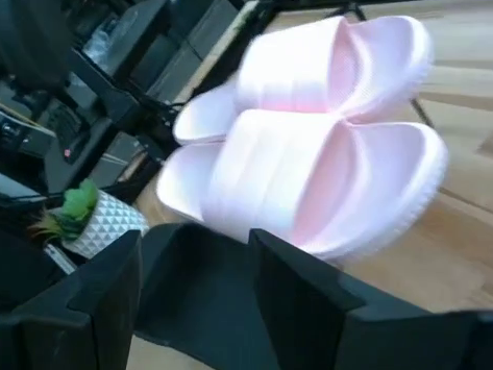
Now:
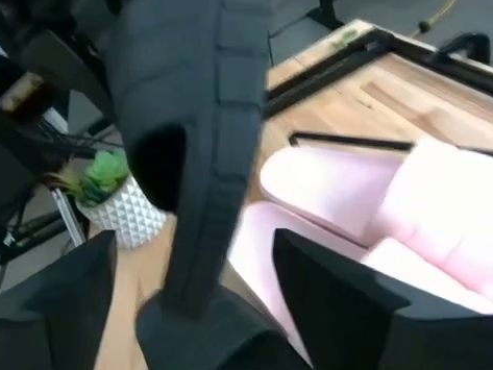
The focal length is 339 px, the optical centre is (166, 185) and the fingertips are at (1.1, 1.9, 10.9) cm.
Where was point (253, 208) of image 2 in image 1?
[175, 157]
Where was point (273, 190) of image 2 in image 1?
[184, 136]
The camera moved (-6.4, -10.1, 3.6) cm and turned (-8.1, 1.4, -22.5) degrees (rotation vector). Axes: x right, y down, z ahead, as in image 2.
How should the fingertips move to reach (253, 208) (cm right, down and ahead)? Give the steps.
In image 1: (175, 157)
Lens distortion: small
Without the rotation = (175, 157) rotated by (8.1, -1.4, 22.5) degrees = (187, 113)
Disparity in y = 113 - 208 = -95 px
Pixels from centre = 113 - 185 = -72 px
Depth = (focal length × move down - pixels from centre × move ahead) / disparity = (339 × (-10.1) - (-72) × 3.6) / (-95) = (-3423.9 - (-259.2)) / (-95) = -3164.7 / (-95) = 33.3 cm
Right of the camera = (x - centre x) × depth / focal length = (253 - 166) × 33.3 / 339 = 8.5 cm
Down from the camera = (y - centre y) × depth / focal length = (208 - 185) × 33.3 / 339 = 2.3 cm
Offset = (right, down, depth) - fingertips = (8.5, 2.3, 33.3) - (1.1, 1.9, 10.9) = (7.4, 0.4, 22.4) cm
If I closed now, would that point be between the fingertips? no
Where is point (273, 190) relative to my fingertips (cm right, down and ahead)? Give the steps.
In image 1: (184, 136)
Lens distortion: small
Without the rotation = (184, 136) rotated by (8.1, -1.4, 22.5) degrees = (204, 97)
Disparity in y = 97 - 190 = -93 px
Pixels from centre = 97 - 185 = -88 px
Depth = (focal length × move down - pixels from centre × move ahead) / disparity = (339 × (-10.1) - (-88) × 3.6) / (-93) = (-3423.9 - (-316.8)) / (-93) = -3107.1 / (-93) = 33.4 cm
Right of the camera = (x - centre x) × depth / focal length = (273 - 166) × 33.4 / 339 = 10.5 cm
Down from the camera = (y - centre y) × depth / focal length = (190 - 185) × 33.4 / 339 = 0.5 cm
Offset = (right, down, depth) - fingertips = (10.5, 0.5, 33.4) - (1.1, 1.9, 10.9) = (9.4, -1.4, 22.5) cm
If I closed now, would that point be between the fingertips? no
